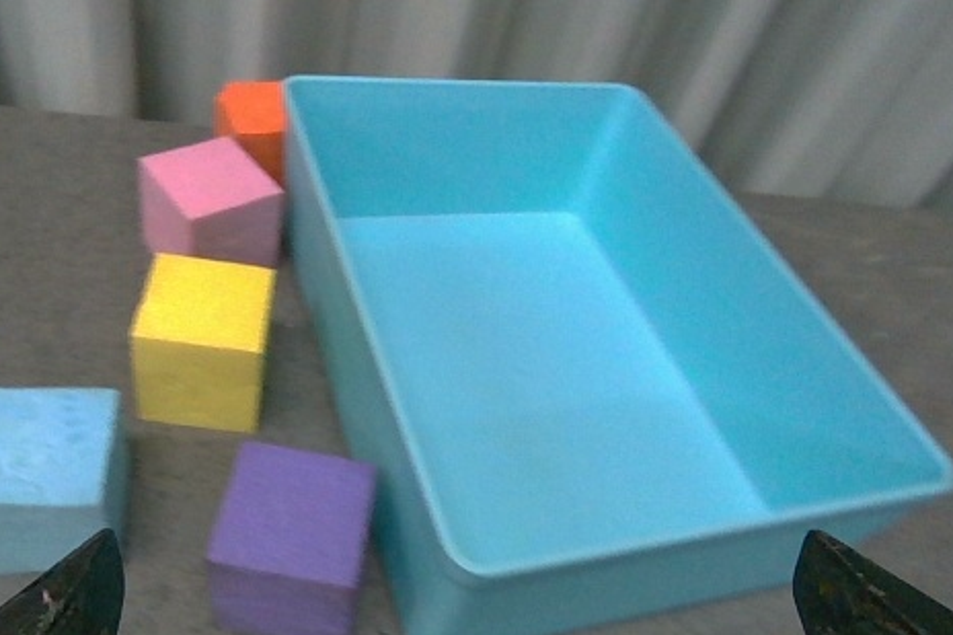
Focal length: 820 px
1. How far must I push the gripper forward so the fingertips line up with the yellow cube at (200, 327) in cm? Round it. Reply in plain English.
In the gripper's forward direction, the gap from the tips to the yellow cube at (200, 327) measures 26 cm.
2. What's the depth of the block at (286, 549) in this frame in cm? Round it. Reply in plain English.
Relative to the camera, the block at (286, 549) sits at a depth of 31 cm.
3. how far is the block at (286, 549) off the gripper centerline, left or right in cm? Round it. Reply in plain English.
The arm's lateral step to align the jaws with the block at (286, 549) is 4 cm to the left.
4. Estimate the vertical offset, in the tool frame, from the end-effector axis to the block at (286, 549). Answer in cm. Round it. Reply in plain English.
In the end effector's frame, the vertical correction needed to align with the block at (286, 549) is 14 cm down.
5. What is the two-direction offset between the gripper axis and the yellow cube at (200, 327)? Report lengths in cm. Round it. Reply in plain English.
In the gripper's own frame, pointing the fingers straight at the yellow cube at (200, 327) calls for a shift of 9 cm to the left and 10 cm down.
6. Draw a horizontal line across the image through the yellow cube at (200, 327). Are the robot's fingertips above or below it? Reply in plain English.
In the image, the robot's fingertips are below the yellow cube at (200, 327).
